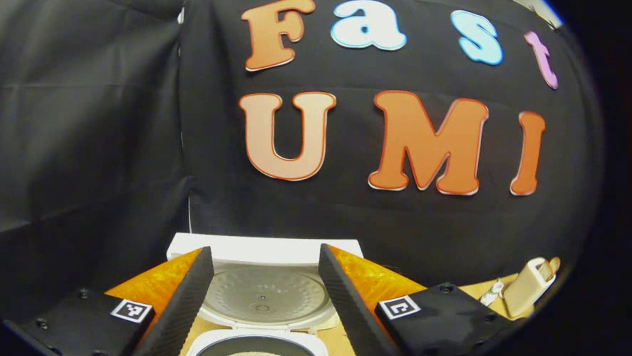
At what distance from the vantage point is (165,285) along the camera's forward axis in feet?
0.28

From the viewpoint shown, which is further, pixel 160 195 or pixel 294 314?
pixel 160 195

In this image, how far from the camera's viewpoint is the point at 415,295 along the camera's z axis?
0.275 feet

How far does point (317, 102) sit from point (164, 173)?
659 millimetres

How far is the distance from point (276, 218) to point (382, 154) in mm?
442

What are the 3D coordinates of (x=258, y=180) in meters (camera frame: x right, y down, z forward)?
(-0.209, 0.014, 0.820)

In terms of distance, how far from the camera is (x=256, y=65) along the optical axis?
2.337 ft

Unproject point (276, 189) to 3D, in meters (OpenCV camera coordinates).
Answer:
(-0.137, 0.047, 0.794)

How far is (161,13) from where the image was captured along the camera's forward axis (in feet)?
1.92

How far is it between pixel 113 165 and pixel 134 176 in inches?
4.07

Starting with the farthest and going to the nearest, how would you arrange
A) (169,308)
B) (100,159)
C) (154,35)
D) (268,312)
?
(154,35)
(100,159)
(268,312)
(169,308)

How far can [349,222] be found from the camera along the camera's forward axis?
70.3cm

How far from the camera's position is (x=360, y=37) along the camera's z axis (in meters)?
0.59

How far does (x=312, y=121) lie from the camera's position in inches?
27.21

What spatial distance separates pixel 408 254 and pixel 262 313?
1.681 ft

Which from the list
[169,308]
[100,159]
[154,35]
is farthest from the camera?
[154,35]

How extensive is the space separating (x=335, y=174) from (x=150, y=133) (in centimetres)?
68.2

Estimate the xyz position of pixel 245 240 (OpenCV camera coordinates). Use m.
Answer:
(-0.079, 0.085, 0.251)

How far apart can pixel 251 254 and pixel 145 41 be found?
3.158ft

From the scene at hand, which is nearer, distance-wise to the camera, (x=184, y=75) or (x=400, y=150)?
(x=400, y=150)

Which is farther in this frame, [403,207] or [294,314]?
[403,207]

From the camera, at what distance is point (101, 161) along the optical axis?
45.4 cm

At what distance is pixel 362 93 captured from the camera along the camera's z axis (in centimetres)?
62.7
